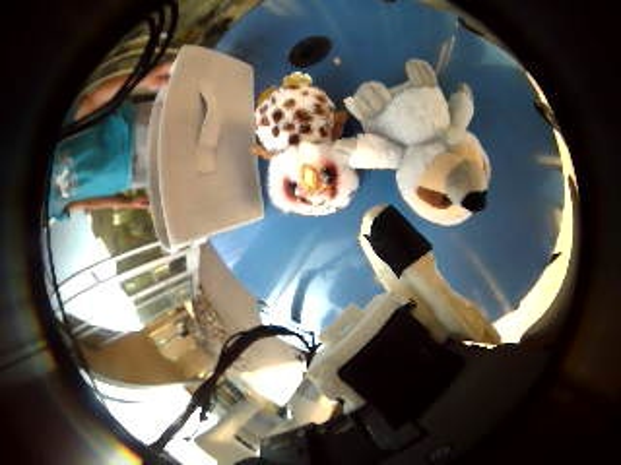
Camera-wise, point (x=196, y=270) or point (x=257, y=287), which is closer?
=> point (x=257, y=287)
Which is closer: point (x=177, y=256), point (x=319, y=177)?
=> point (x=319, y=177)
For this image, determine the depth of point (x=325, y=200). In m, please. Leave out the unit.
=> 0.140
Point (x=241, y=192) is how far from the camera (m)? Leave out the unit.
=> 0.220
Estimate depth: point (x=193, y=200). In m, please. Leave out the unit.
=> 0.171
